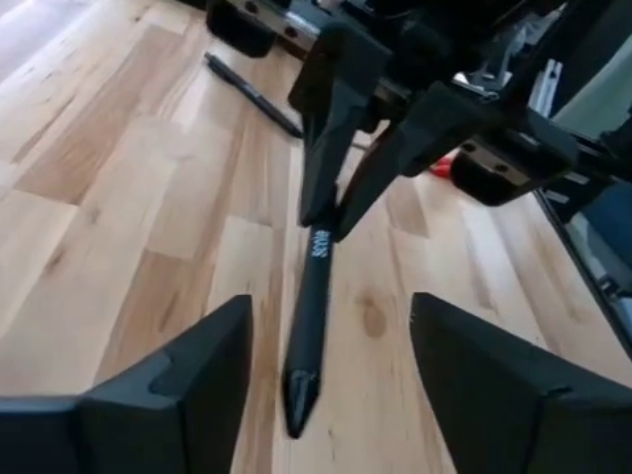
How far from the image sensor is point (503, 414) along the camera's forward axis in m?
0.069

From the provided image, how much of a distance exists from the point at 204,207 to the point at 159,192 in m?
0.032

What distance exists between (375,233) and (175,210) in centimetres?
16.1

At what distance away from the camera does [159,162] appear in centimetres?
31.1

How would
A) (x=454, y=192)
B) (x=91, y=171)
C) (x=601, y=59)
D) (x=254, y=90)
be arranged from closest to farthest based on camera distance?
1. (x=91, y=171)
2. (x=254, y=90)
3. (x=454, y=192)
4. (x=601, y=59)

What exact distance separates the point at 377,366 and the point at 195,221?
0.494ft

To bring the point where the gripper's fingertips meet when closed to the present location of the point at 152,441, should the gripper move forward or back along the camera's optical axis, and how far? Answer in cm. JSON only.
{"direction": "back", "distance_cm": 6.3}

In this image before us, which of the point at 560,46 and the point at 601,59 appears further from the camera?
the point at 601,59

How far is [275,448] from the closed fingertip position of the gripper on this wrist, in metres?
0.128

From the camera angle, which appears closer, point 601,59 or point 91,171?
point 91,171

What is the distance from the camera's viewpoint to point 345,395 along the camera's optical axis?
0.240 m

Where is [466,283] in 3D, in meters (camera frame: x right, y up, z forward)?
(0.124, -0.039, 0.356)

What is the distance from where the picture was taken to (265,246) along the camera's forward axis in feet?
0.965

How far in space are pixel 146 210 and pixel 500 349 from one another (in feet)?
0.817

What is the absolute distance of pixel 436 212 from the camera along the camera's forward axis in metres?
0.415

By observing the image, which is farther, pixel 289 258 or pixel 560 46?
pixel 560 46

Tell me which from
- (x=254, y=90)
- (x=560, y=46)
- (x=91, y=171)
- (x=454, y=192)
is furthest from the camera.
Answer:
(x=560, y=46)

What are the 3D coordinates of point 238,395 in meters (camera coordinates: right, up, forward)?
(-0.016, -0.032, 0.086)

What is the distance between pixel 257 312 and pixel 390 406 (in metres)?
0.094

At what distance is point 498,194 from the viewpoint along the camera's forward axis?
203mm

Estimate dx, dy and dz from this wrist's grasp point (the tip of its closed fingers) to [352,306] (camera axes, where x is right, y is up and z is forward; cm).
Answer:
(1.8, -2.7, 17.9)

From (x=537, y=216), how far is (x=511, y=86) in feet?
0.699

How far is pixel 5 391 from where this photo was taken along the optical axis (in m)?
0.175

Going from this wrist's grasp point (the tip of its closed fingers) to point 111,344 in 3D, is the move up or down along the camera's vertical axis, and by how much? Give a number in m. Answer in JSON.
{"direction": "down", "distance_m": 0.033}

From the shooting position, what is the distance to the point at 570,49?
563 mm

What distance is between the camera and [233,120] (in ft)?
1.271

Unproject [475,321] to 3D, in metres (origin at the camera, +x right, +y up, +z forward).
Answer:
(0.033, -0.017, 0.088)
